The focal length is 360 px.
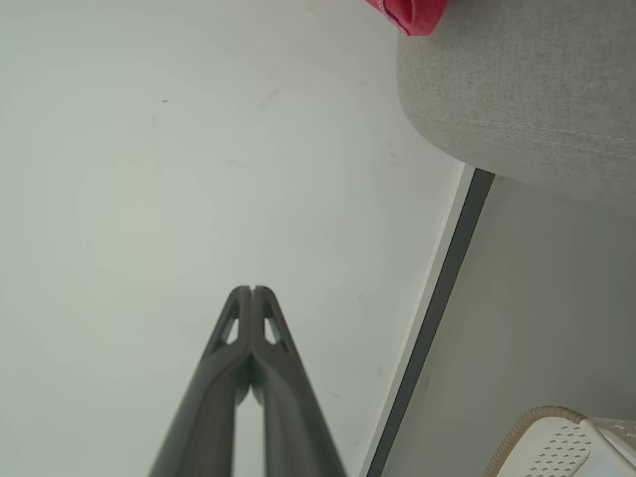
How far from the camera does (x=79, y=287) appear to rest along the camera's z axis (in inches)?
24.43

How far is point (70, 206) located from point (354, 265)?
541mm

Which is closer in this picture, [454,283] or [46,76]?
[46,76]

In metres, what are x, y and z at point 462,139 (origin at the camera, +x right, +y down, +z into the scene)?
(0.115, -0.080, 0.323)

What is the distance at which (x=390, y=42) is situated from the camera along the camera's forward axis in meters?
0.613

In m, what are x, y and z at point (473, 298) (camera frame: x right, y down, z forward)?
(0.305, 0.121, 0.760)

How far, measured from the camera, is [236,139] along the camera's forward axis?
60.3 cm

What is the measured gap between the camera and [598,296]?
21.06 inches

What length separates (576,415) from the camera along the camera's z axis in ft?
1.252

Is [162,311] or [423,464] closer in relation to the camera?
[162,311]

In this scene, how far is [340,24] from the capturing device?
0.586m

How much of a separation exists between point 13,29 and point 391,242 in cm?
72.0

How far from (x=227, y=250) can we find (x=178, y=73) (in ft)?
1.002

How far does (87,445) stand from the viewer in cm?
74.4

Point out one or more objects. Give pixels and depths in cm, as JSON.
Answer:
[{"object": "seat", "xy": [566, 92], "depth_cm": 20.4}]

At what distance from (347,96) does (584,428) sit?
0.537 m

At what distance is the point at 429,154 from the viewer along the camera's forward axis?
69.2cm

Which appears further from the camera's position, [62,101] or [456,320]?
[456,320]
